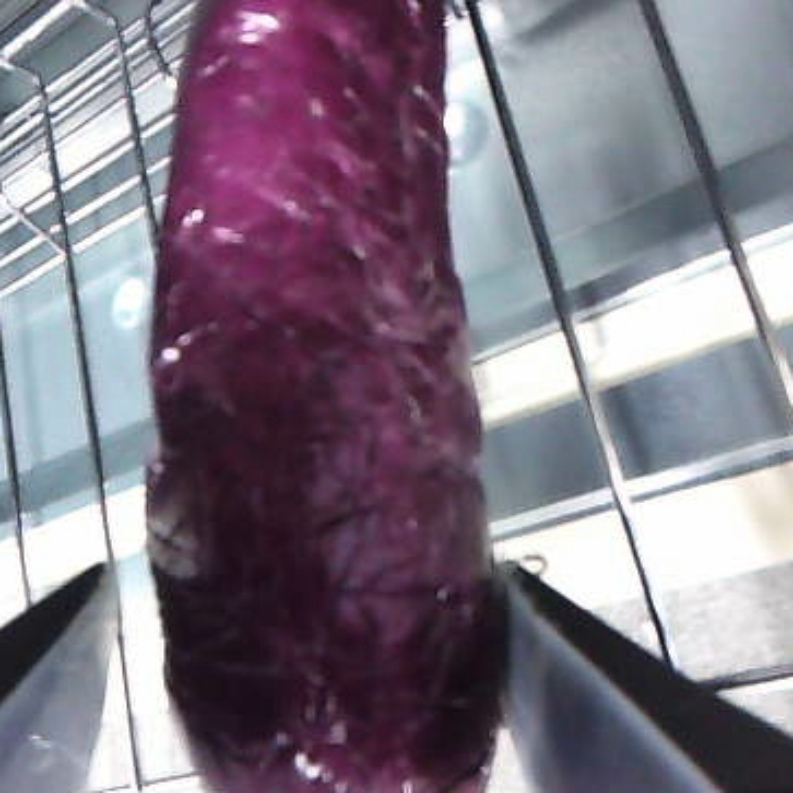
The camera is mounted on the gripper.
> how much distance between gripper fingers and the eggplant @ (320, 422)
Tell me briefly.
From the end effector fingertips to the eggplant @ (320, 422) it is 3.1 centimetres.
